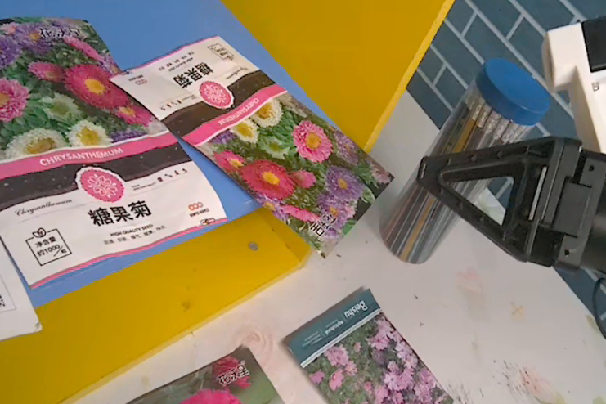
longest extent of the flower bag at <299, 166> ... 17cm
